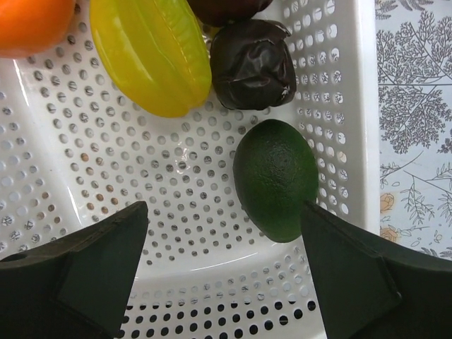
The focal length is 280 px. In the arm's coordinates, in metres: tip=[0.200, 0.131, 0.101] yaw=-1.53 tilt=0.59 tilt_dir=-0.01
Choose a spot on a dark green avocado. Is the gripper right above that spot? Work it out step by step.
Dark green avocado: at (275, 177)
Where the gripper would land: (221, 167)
Gap right in the image: about 0.032 m
Gap up in the image: about 0.009 m, ignoring height (the point only appears below the landing spot because of the viewpoint)
Image right, in the arm's axes = (cos(yaw), sin(yaw)) = (cos(-1.53), sin(-1.53)) = (0.041, -0.999)
Image up, in the arm's axes = (-sin(yaw), cos(yaw)) = (0.999, 0.041)
Move = gap right * image right + gap up * image up = 0.032 * (0.041, -0.999) + 0.009 * (0.999, 0.041) = (0.010, -0.032) m
Goal = tip + move = (0.200, 0.131) + (0.010, -0.032) = (0.210, 0.099) m
Distance to move = sqrt(0.010^2 + (-0.032)^2) = 0.034 m
Lined up (within 0.02 m)? 0.034 >= 0.02, so no
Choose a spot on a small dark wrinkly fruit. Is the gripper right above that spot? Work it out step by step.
Small dark wrinkly fruit: at (253, 63)
Where the gripper would land: (221, 167)
Gap right in the image: about 0.018 m
Gap up in the image: about 0.075 m
Image right, in the arm's axes = (cos(yaw), sin(yaw)) = (cos(-1.53), sin(-1.53)) = (0.041, -0.999)
Image up, in the arm's axes = (-sin(yaw), cos(yaw)) = (0.999, 0.041)
Move = gap right * image right + gap up * image up = 0.018 * (0.041, -0.999) + 0.075 * (0.999, 0.041) = (0.076, -0.015) m
Goal = tip + move = (0.200, 0.131) + (0.076, -0.015) = (0.276, 0.116) m
Distance to move = sqrt(0.076^2 + (-0.015)^2) = 0.077 m
Lined up (within 0.02 m)? 0.077 >= 0.02, so no
